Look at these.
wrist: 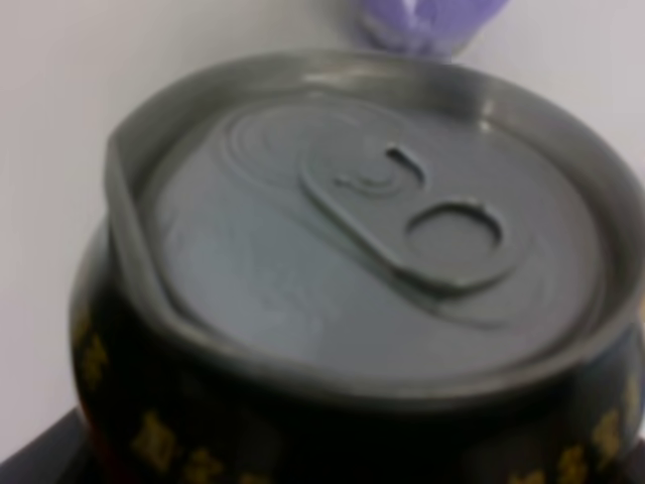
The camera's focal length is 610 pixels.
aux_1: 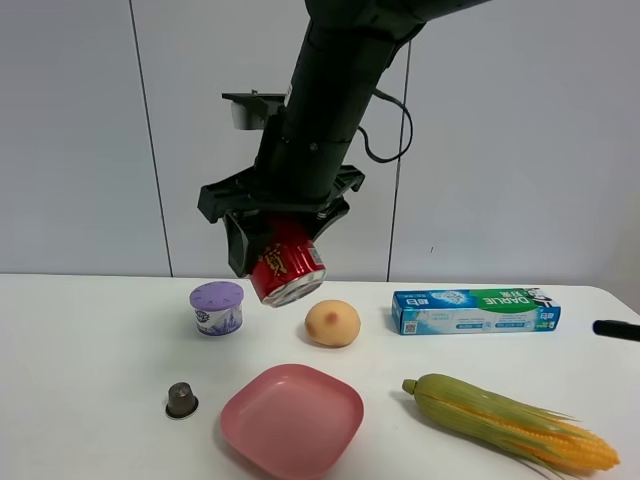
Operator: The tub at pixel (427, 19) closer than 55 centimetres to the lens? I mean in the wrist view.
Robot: yes
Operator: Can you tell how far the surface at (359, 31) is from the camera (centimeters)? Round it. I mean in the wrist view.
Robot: 30
